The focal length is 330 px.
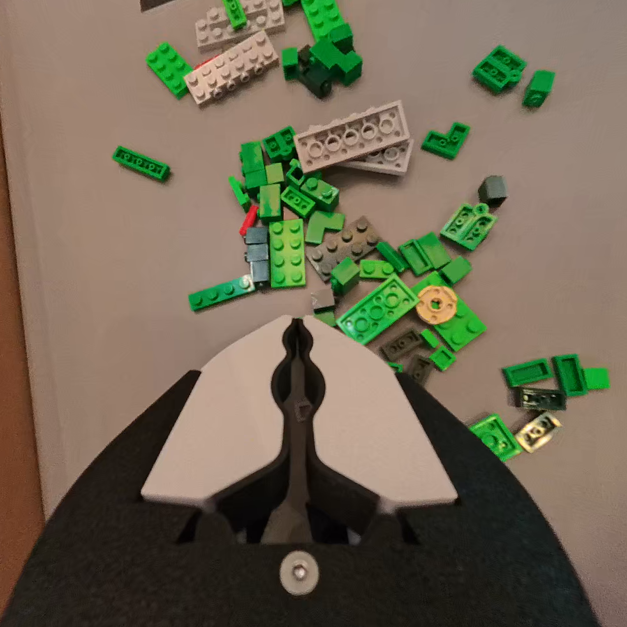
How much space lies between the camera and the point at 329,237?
159 millimetres

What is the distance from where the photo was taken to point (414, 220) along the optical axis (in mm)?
158

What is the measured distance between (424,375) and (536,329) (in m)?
0.05

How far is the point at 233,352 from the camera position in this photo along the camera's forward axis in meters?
0.10

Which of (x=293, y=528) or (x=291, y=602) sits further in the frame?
(x=293, y=528)

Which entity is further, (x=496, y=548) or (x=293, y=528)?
(x=293, y=528)

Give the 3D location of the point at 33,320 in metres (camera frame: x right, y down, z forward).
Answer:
(-0.145, 0.004, 0.163)

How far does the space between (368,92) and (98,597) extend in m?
0.21

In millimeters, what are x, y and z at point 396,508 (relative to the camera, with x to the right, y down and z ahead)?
(15, 37, 60)

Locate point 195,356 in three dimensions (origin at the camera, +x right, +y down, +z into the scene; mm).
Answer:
(-56, 21, 151)

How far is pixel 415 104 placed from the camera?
17.2 cm

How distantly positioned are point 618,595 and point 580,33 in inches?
9.30

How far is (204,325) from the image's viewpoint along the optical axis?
15.5cm

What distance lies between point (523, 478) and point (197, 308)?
154mm

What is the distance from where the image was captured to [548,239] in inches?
5.93

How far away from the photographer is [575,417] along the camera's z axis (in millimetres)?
132

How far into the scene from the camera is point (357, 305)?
0.474ft

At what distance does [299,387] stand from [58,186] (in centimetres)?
17.2

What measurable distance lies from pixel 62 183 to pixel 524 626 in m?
0.24

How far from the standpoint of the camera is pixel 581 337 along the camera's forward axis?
0.457 ft
